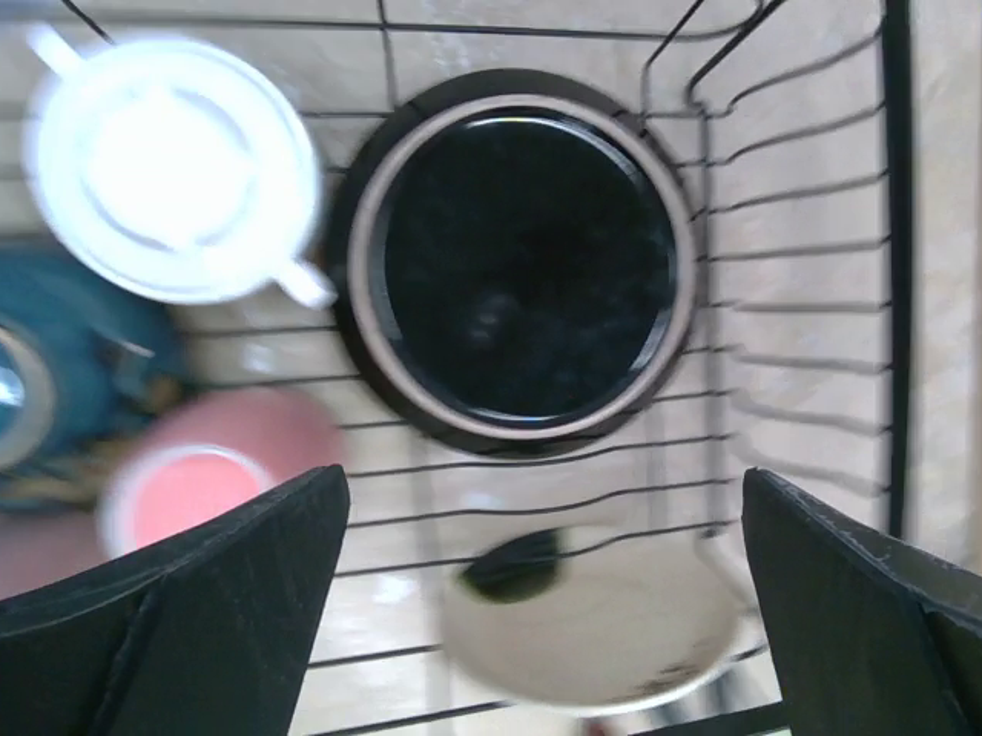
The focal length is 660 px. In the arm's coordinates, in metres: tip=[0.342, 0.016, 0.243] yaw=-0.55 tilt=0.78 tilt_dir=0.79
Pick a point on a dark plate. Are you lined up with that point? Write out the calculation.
Dark plate: at (510, 244)
Spot straight below the gripper: (476, 388)
Offset right in the picture ≈ 0.017 m
Offset up in the picture ≈ 0.072 m
Picture right, in the arm's axes = (cos(yaw), sin(yaw)) = (cos(-0.55), sin(-0.55)) = (0.853, -0.523)
Picture up, in the arm's axes = (-sin(yaw), cos(yaw)) = (0.523, 0.853)
Move = offset right × picture right + offset up × picture up = 0.017 × (0.853, -0.523) + 0.072 × (0.523, 0.853) = (0.052, 0.053) m
Goal = tip + move = (0.342, 0.016) + (0.052, 0.053) = (0.394, 0.069) m
Distance to move = √(0.052² + 0.053²) = 0.074 m
Lined up (within 0.02 m)? 0.074 ≥ 0.02, so no
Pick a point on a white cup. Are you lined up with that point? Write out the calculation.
White cup: at (171, 160)
Spot straight below the gripper: (476, 388)
Offset right in the picture ≈ -0.123 m
Offset up in the picture ≈ 0.097 m
Picture right, in the arm's axes = (cos(yaw), sin(yaw)) = (cos(-0.55), sin(-0.55)) = (0.853, -0.523)
Picture up, in the arm's axes = (-sin(yaw), cos(yaw)) = (0.523, 0.853)
Move = offset right × picture right + offset up × picture up = -0.123 × (0.853, -0.523) + 0.097 × (0.523, 0.853) = (-0.054, 0.147) m
Goal = tip + move = (0.342, 0.016) + (-0.054, 0.147) = (0.288, 0.163) m
Distance to move = √((-0.054)² + 0.147²) = 0.157 m
Lined up (within 0.02 m)? 0.157 ≥ 0.02, so no
